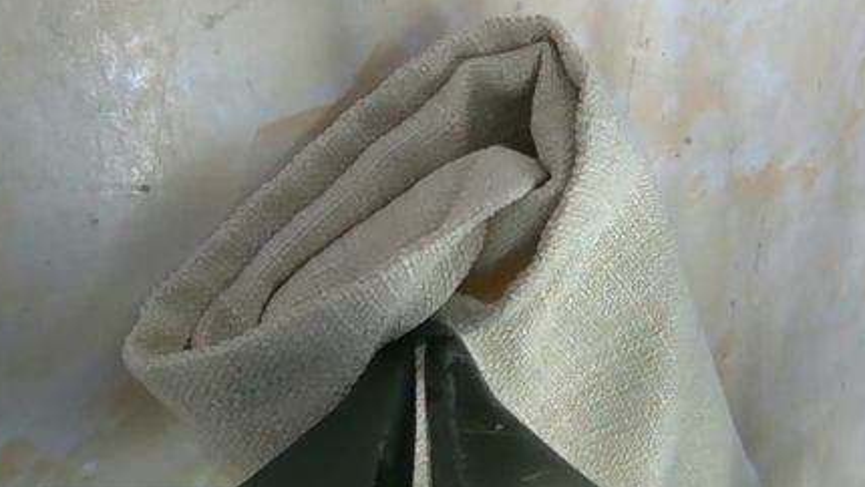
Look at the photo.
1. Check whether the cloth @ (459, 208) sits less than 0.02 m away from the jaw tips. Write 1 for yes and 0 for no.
0
